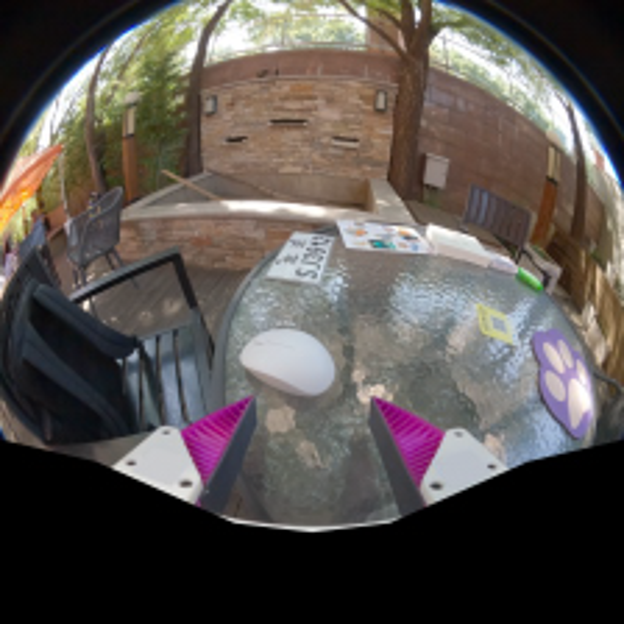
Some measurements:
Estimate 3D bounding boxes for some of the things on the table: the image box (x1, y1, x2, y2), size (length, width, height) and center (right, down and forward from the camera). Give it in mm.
- white computer mouse: [240, 329, 334, 396], [90, 55, 35], [-23, 51, 232] mm

